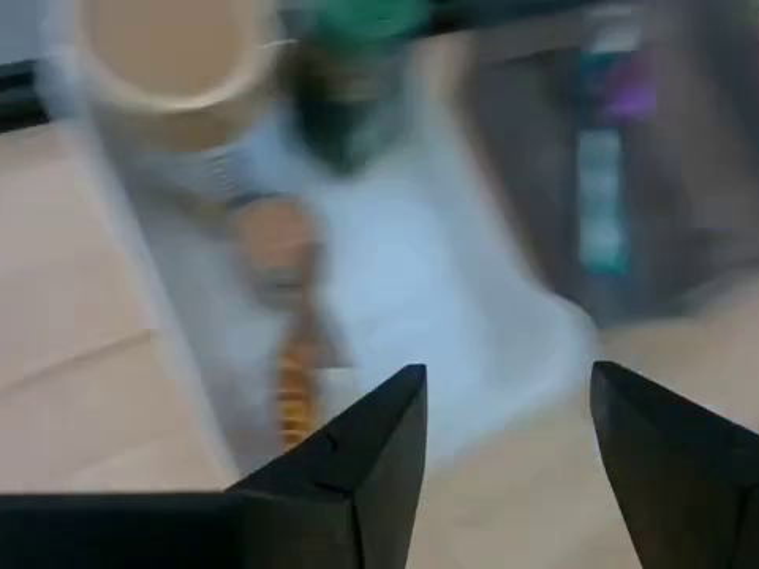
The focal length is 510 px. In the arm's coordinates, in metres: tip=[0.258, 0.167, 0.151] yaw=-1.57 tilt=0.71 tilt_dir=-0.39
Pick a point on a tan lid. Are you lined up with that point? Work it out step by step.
Tan lid: pixel (169, 46)
Where the gripper would land, going straight down: (382, 416)
Error right in the picture ≈ -0.087 m
Error up in the picture ≈ 0.098 m
Picture right, in the arm's axes = (cos(yaw), sin(yaw)) = (cos(-1.57), sin(-1.57)) = (0.001, -1.000)
Picture up, in the arm's axes = (-sin(yaw), cos(yaw)) = (1.000, 0.001)
Move = error right * picture right + error up * picture up = -0.087 * (0.001, -1.000) + 0.098 * (1.000, 0.001) = (0.098, 0.087) m
Target = tip + move = (0.258, 0.167) + (0.098, 0.087) = (0.356, 0.254) m
Distance to move = sqrt(0.098^2 + 0.087^2) = 0.131 m
Lined up (within 0.02 m)? 0.131 >= 0.02, so no
